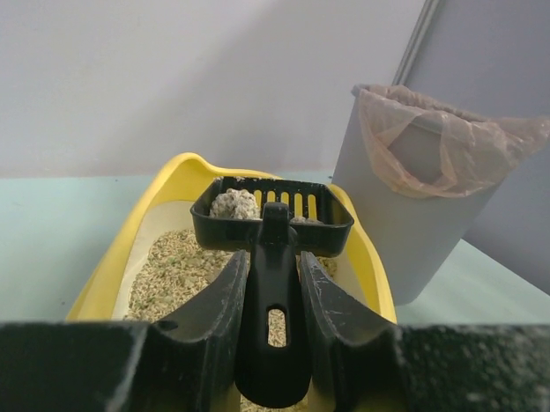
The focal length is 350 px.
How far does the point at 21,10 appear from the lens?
1.498ft

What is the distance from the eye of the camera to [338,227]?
0.653ft

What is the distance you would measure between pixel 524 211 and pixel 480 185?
500mm

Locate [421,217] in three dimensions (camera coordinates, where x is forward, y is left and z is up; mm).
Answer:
(409, -176, -13)

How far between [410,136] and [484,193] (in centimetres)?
11.8

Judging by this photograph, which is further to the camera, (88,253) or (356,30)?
(356,30)

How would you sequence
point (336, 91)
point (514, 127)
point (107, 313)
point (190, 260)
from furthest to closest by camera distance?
point (336, 91), point (514, 127), point (190, 260), point (107, 313)

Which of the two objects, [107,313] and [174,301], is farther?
[174,301]

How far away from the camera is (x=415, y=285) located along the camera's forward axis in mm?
499

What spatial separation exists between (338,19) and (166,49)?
38.0 cm

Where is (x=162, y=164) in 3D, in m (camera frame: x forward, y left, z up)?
(0.684, 0.222, 0.083)

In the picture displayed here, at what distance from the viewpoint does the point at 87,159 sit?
60.0 cm

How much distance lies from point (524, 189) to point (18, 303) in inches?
35.87

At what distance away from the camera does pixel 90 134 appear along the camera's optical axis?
1.907 feet

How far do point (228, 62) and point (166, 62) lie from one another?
0.391ft

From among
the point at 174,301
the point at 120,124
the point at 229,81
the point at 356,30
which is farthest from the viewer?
the point at 356,30

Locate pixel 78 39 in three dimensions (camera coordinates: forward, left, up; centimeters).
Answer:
(50.5, 28.9, 24.5)

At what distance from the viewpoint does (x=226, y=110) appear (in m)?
0.700

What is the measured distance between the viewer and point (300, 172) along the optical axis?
35.06 inches

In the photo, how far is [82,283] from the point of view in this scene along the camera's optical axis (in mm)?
396

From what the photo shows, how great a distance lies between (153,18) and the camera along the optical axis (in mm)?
544

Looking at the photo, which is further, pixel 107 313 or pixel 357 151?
pixel 357 151

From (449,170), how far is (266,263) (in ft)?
1.009
